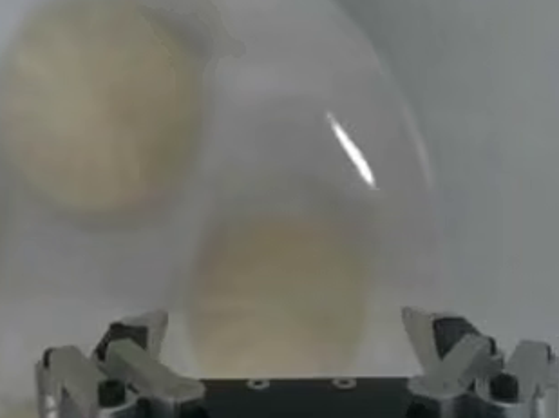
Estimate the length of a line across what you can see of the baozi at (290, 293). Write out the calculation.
True span ~ 8.1 cm
Edges: (193, 297), (366, 291)
Span in pixels = sqrt((366 - 193)**2 + (297 - 291)**2) = 173 px
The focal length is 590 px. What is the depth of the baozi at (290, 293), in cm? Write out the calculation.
Distance from the camera = focal length * true span / span in pixels = 590 * 8.1 / 173 = 27.6 cm
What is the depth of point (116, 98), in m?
0.245
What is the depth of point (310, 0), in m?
0.263
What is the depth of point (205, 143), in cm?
25.7
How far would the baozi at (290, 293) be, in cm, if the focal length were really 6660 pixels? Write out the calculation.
Distance from the camera = focal length * true span / span in pixels = 6660 * 8.1 / 173 = 311.8 cm
